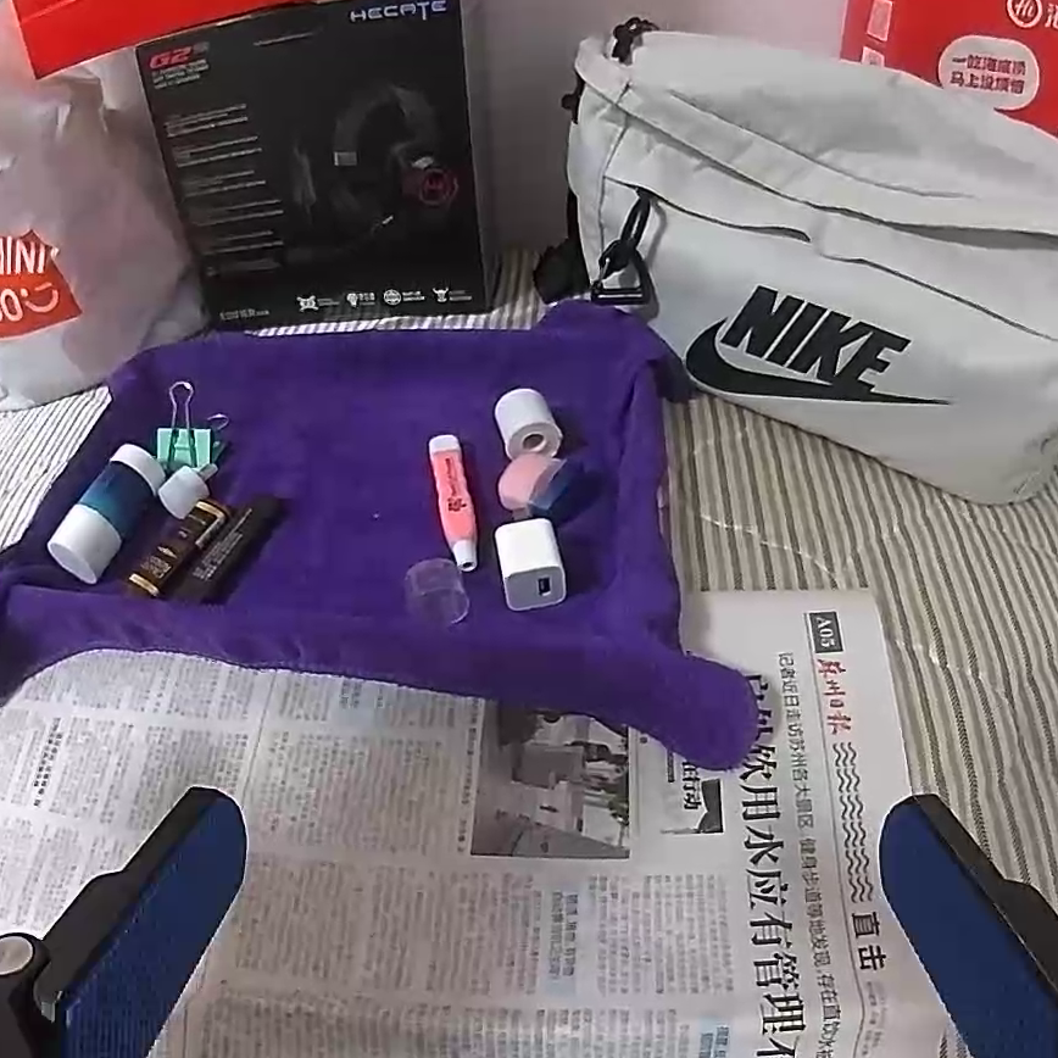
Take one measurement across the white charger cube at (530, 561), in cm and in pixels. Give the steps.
True span ≈ 3.9 cm
Opposite edges: (523, 519), (539, 608)
Span in the image = √((539 - 523)² + (608 - 519)²) = 90 px
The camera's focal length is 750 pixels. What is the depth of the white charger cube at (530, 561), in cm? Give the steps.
Depth = focal length × true span / span in the image = 750 × 3.9 / 90 = 32.5 cm
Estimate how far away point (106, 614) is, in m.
0.30
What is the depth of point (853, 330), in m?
0.33
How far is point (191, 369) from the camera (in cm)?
42.9
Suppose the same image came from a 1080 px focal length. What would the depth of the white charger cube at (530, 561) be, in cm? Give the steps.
Depth = focal length × true span / span in the image = 1080 × 3.9 / 90 = 46.8 cm
